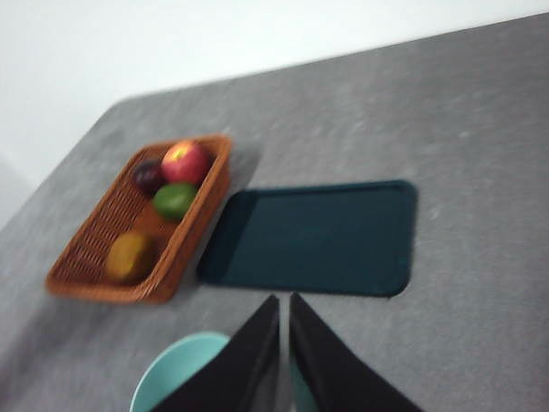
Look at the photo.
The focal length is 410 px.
(1) how far pixel (511, 271) from the plate located at (311, 237)
Tell me briefly.
Solution: That's roughly 21.5 centimeters.
(2) Estimate the real-world distance between pixel (30, 132) and pixel (331, 153). Tell me briefly.
Solution: ~109.0 centimeters
(3) Tell me the distance from the viewpoint to the plate located at (311, 237). Tell me briefly.
Solution: It's about 50.6 centimeters away.
(4) Work out whether pixel (511, 271) or pixel (331, 153) is the more distant one. Tell me briefly.
Solution: My answer is pixel (331, 153).
(5) Need depth of pixel (94, 226) from the camera. Tell me briefly.
Solution: I'd estimate 60.5 centimeters.
(6) Estimate the distance from the camera to pixel (30, 132). Tell me briefly.
Solution: I'd say 129.0 centimeters.
(7) How far do you reckon pixel (458, 332) is from pixel (94, 226)? Tell me briefly.
Solution: Roughly 49.4 centimeters.
(8) Camera-to-pixel (432, 52) range? Tell me briefly.
Solution: Approximately 68.2 centimeters.
